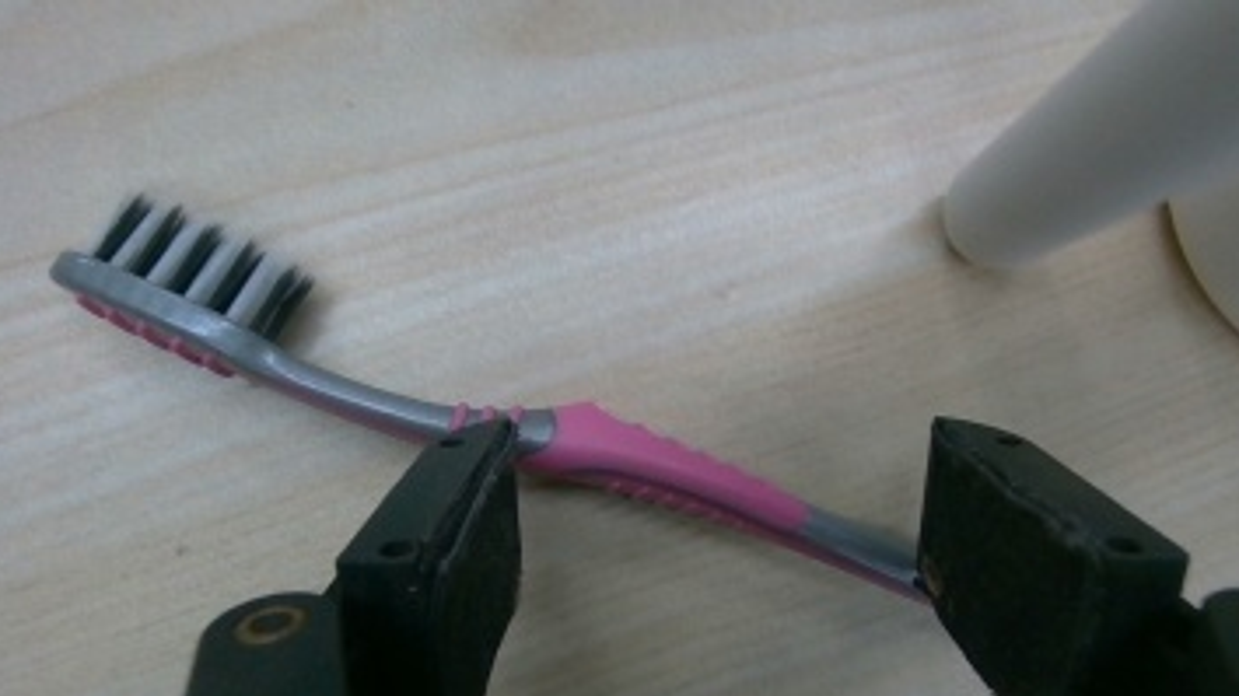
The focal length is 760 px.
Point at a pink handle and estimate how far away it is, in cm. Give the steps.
Position in the image: (607, 452)
Endpoints: (555, 435), (808, 505)
Apparent size = √((808 - 555)² + (505 - 435)²) = 263 px
Physical size ≈ 4.0 cm
Distance from the camera = focal length · physical size / apparent size = 760 · 4.0 / 263 = 11.6 cm
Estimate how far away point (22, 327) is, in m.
0.109
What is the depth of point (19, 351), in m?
0.109
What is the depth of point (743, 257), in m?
0.121
